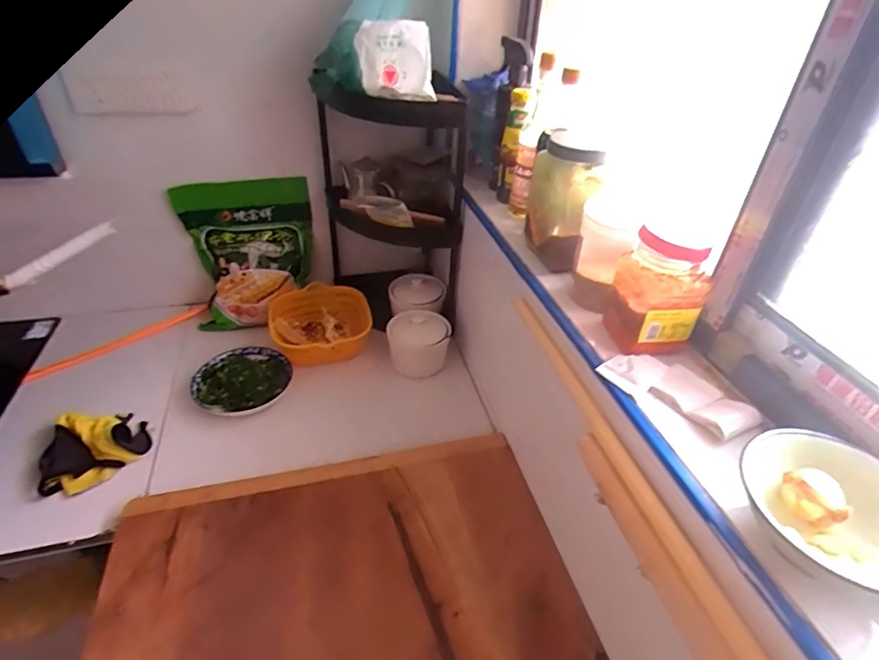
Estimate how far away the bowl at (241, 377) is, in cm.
94.0
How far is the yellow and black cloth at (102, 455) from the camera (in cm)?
81.1
